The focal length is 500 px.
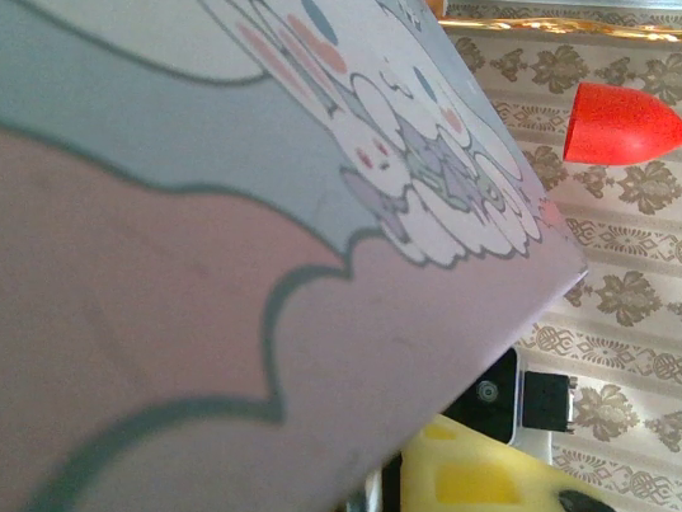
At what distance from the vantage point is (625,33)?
0.436 meters

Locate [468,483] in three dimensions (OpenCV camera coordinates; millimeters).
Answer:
(20, 35, 76)

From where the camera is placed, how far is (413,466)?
2.97 inches

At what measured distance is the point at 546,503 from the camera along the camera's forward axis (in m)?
0.072

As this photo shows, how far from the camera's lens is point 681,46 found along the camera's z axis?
600mm

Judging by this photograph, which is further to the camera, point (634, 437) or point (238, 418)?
point (634, 437)

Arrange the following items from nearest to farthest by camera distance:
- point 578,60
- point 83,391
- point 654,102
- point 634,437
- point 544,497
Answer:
point 83,391, point 544,497, point 654,102, point 634,437, point 578,60

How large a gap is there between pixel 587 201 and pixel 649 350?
0.197m

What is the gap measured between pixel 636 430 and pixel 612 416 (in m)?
0.030

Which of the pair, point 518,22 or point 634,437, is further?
point 634,437

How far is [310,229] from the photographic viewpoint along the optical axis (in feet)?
0.234

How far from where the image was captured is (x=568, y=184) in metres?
0.642

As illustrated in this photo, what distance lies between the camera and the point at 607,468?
590 mm

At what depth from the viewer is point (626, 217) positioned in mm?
617

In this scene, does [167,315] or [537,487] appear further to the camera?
[537,487]

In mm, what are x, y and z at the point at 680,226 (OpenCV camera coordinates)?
(417, -36, 598)

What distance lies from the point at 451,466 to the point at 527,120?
2.204 feet

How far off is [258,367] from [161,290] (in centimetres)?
1.4

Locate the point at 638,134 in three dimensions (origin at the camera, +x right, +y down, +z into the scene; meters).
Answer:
(0.291, -0.119, 0.477)

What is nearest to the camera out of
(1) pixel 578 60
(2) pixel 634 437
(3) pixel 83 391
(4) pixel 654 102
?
(3) pixel 83 391

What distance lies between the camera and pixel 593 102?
0.491 meters

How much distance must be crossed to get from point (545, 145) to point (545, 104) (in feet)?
0.187

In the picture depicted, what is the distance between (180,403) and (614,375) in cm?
66.6
